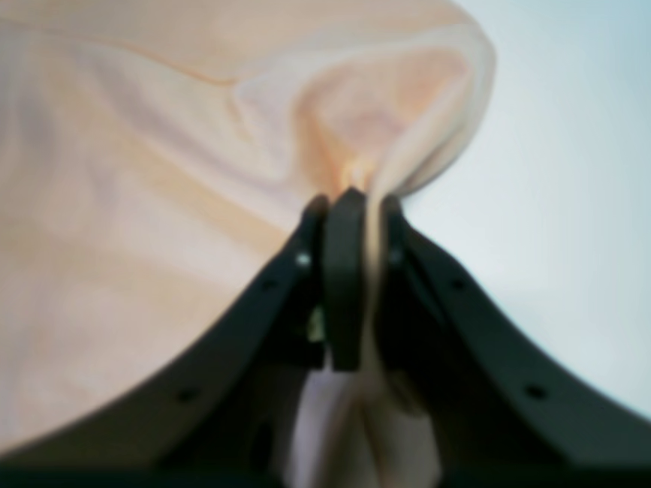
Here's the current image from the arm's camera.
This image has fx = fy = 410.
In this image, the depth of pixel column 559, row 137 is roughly 13 centimetres.
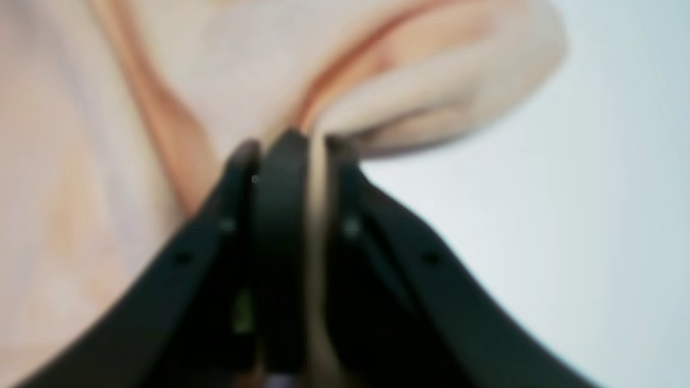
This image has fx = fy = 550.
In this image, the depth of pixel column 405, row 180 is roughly 16 centimetres.
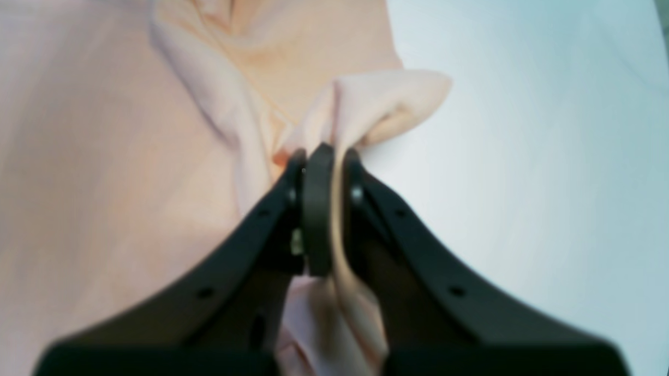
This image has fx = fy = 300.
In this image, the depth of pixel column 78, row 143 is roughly 19 centimetres.
